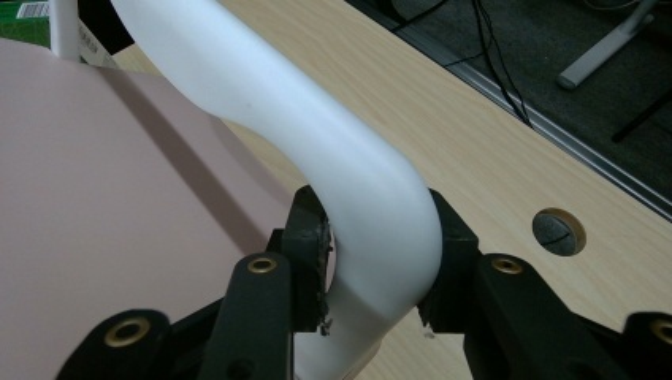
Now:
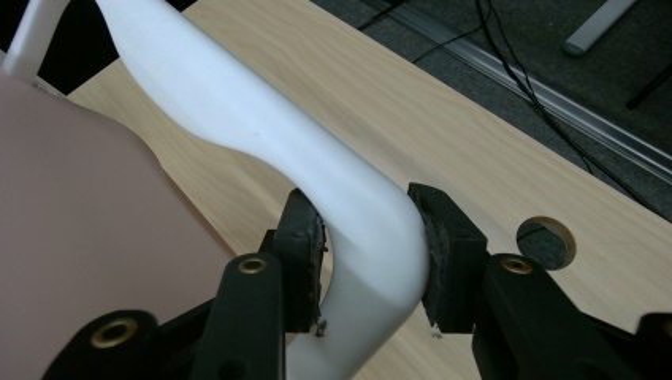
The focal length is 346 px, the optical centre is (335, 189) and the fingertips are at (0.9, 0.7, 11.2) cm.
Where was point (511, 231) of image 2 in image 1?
[527, 220]
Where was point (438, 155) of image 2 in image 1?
[461, 148]
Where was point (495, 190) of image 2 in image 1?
[513, 182]
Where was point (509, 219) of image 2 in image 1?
[526, 208]
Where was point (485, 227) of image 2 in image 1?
[504, 216]
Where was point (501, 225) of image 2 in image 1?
[519, 214]
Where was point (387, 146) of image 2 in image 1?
[414, 136]
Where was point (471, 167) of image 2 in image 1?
[492, 160]
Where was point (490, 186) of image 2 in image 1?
[509, 178]
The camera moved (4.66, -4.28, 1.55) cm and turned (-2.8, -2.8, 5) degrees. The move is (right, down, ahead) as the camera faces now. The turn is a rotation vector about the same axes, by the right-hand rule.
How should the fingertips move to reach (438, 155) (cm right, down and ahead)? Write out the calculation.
Same point in image 1: (461, 148)
Lens distortion: small
Corrected for the turn = (461, 148) rotated by (2.8, 2.8, -5) degrees = (477, 118)
Parallax in x = 477 - 438 = 39 px
Pixels from centre = 477 - 335 = 142 px
Depth = (focal length × move right - pixels from centre × move ahead) / parallax = (346 × 4.66 - 142 × 1.55) / 39 = (1612.36 - 220.1) / 39 = 1392.26 / 39 = 35.7 cm
Right of the camera = (x - centre x) × depth / focal length = (438 - 335) × 35.7 / 346 = 10.6 cm
Down from the camera = (y - centre y) × depth / focal length = (155 - 189) × 35.7 / 346 = -3.5 cm
Offset = (right, down, depth) - fingertips = (10.6, -3.5, 35.7) - (0.9, 0.7, 11.2) = (9.7, -4.2, 24.5) cm
Would closing now pinch that exact spot? no
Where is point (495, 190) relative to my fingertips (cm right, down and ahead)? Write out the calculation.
Same point in image 1: (513, 182)
Lens distortion: small
Corrected for the turn = (513, 182) rotated by (2.8, 2.8, -5) degrees = (533, 148)
Parallax in y = 148 - 190 = -42 px
Pixels from centre = 148 - 189 = -41 px
Depth = (focal length × move down - pixels from centre × move ahead) / parallax = (346 × (-4.28) - (-41) × 1.55) / (-42) = (-1480.88 - (-63.55)) / (-42) = -1417.33 / (-42) = 33.7 cm
Right of the camera = (x - centre x) × depth / focal length = (495 - 335) × 33.7 / 346 = 15.6 cm
Down from the camera = (y - centre y) × depth / focal length = (190 - 189) × 33.7 / 346 = 0.1 cm
Offset = (right, down, depth) - fingertips = (15.6, 0.1, 33.7) - (0.9, 0.7, 11.2) = (14.7, -0.6, 22.5) cm
Would closing now pinch that exact spot? no
